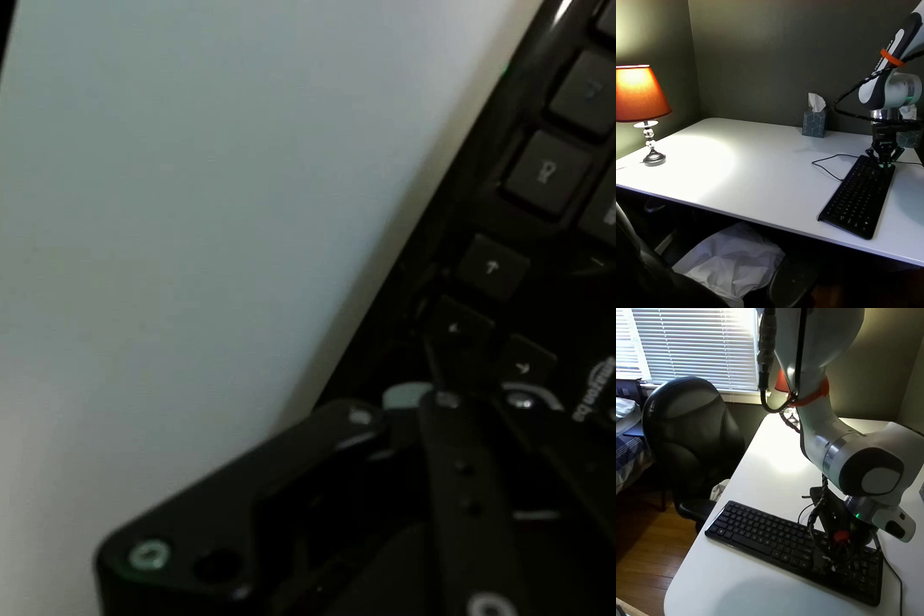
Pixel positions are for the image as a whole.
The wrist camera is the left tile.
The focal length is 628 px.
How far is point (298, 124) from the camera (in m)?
0.191
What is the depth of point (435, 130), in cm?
18.6
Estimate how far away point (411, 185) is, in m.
0.188
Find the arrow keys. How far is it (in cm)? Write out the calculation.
Location: (492, 267)
Endpoints: (465, 252), (519, 284)
Apparent size = sqrt((519 - 465)^2 + (284 - 252)^2) = 63 px
Physical size ≈ 1.7 cm
Distance = focal length * physical size / apparent size = 628 * 1.7 / 63 = 16.9 cm
